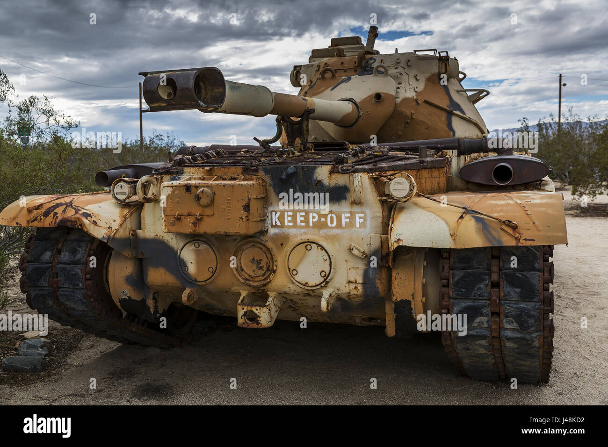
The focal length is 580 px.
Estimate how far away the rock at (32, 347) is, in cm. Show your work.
Edges: (17, 348), (47, 349)
Real span: about 30.0 cm
Span in the image = sqrt((47 - 17)^2 + (349 - 348)^2) = 30 px
Depth = focal length * real span / span in the image = 580 * 30.0 / 30 = 580.0 cm
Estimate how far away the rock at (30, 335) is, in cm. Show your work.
Edges: (21, 334), (40, 332)
Real span: about 20.3 cm
Span in the image = sqrt((40 - 21)^2 + (334 - 332)^2) = 19 px
Depth = focal length * real span / span in the image = 580 * 20.3 / 19 = 619.7 cm
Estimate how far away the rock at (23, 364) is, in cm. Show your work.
Edges: (1, 363), (44, 364)
Real span: about 39.2 cm
Span in the image = sqrt((44 - 1)^2 + (364 - 363)^2) = 43 px
Depth = focal length * real span / span in the image = 580 * 39.2 / 43 = 528.7 cm
